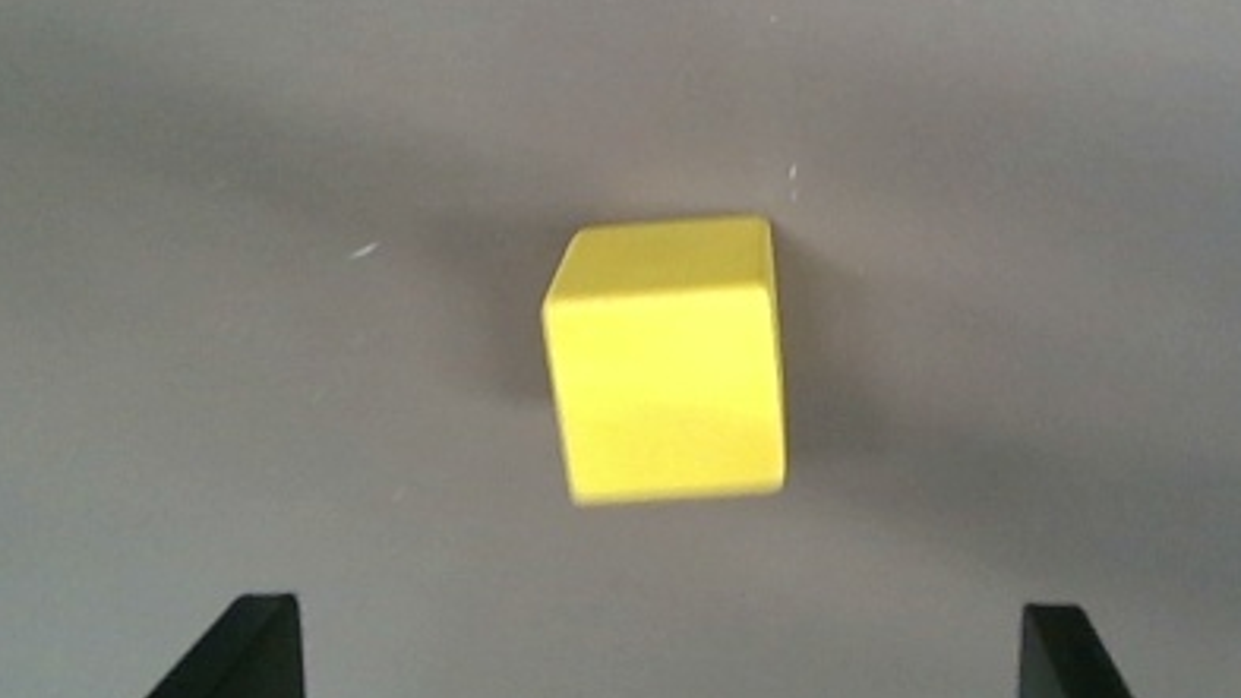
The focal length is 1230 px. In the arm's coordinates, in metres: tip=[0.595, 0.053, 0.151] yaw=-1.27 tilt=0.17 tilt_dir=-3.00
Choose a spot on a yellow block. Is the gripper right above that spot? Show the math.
Yellow block: at (664, 361)
Going straight down, the gripper lands at: (711, 331)
Gap right in the image ≈ -0.010 m
Gap up in the image ≈ -0.006 m
Image right, in the arm's axes = (cos(yaw), sin(yaw)) = (cos(-1.27), sin(-1.27)) = (0.296, -0.955)
Image up, in the arm's axes = (-sin(yaw), cos(yaw)) = (0.955, 0.296)
Move = gap right * image right + gap up * image up = -0.010 * (0.296, -0.955) + (-0.006) * (0.955, 0.296) = (-0.009, 0.008) m
Goal = tip + move = (0.595, 0.053) + (-0.009, 0.008) = (0.586, 0.061) m
Distance to move = sqrt((-0.009)^2 + 0.008^2) = 0.012 m
Lined up (within 0.02 m)? 0.012 < 0.02, so yes
